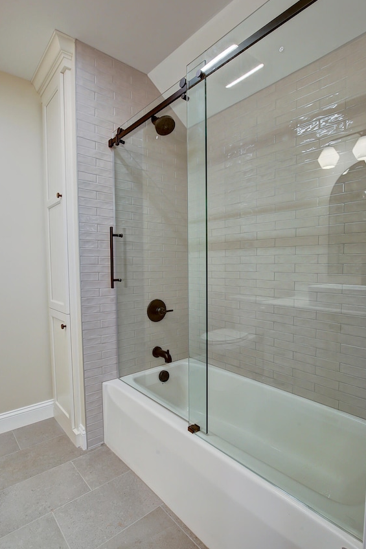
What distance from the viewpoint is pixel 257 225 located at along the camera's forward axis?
211 centimetres

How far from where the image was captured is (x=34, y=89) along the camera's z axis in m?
2.37

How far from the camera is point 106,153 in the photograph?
2.11m

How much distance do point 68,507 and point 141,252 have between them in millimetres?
1597

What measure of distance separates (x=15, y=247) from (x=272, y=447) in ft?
7.36

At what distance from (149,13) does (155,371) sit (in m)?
2.25

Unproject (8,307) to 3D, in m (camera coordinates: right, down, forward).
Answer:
(-1.34, 0.26, 2.31)

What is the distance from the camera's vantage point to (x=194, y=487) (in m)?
1.35

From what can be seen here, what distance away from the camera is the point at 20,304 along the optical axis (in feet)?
7.76

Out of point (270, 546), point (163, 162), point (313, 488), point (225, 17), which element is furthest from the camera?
point (163, 162)

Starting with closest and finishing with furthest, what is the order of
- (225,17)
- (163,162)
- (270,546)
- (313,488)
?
1. (270,546)
2. (313,488)
3. (225,17)
4. (163,162)

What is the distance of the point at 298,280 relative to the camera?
188cm

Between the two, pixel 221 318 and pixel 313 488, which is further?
pixel 221 318

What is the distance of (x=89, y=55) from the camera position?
2.01 m

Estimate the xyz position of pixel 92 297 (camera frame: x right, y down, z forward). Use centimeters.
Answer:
(-62, 16, 205)

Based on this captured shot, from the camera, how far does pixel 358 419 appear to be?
1.48m

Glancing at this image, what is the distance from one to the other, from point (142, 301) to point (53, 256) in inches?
30.6

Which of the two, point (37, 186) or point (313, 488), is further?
point (37, 186)

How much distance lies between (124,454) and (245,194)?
1957mm

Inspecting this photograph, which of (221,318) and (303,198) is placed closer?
(303,198)

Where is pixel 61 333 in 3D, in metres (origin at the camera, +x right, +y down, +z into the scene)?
(-0.93, 0.45, 2.26)

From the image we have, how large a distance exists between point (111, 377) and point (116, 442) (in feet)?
1.39

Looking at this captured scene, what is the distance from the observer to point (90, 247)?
204 cm
